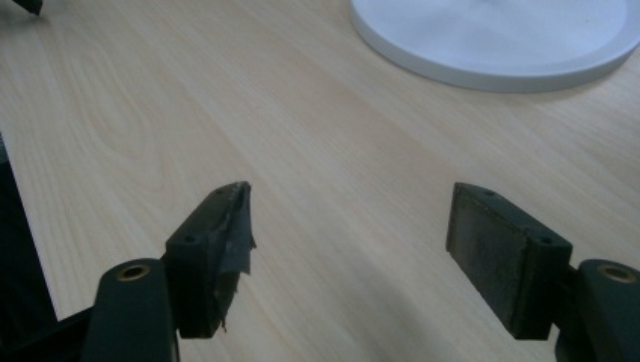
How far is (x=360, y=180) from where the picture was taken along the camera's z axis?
17.3 cm

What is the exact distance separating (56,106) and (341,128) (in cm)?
19.3

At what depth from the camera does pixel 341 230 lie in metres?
0.16

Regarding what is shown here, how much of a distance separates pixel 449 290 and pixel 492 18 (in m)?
0.19

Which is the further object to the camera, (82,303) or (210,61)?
(210,61)

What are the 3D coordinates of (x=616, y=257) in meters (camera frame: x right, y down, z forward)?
(0.131, 0.034, 0.144)

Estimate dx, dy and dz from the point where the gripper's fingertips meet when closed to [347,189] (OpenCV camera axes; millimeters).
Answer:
(6, -2, 58)

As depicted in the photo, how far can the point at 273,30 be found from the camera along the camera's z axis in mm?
250

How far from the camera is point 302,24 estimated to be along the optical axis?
9.90 inches

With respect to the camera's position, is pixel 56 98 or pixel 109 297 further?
pixel 56 98

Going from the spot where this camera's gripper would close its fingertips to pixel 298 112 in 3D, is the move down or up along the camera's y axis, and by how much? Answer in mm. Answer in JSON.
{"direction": "up", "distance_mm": 49}

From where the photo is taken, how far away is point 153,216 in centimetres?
16.9

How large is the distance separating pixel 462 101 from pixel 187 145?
0.17m

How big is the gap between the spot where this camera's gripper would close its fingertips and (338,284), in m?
0.05

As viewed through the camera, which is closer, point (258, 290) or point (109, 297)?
point (109, 297)

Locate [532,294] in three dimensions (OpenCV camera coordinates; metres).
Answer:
(0.045, 0.024, 0.069)

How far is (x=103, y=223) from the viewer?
16.9cm

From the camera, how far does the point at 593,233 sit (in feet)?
0.49

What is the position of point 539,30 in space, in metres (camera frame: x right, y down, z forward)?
(0.148, -0.101, 0.218)

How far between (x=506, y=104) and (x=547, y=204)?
2.66 inches

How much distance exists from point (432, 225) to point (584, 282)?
9.6cm

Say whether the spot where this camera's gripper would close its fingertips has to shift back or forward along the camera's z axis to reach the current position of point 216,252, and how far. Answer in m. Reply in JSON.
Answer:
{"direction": "back", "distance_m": 0.041}

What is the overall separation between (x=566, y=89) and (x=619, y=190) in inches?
2.84

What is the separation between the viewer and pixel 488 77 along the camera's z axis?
19.8 centimetres

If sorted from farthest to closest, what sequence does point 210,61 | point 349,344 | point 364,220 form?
point 210,61, point 364,220, point 349,344

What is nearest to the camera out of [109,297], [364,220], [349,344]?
[109,297]

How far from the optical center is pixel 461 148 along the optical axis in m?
0.18
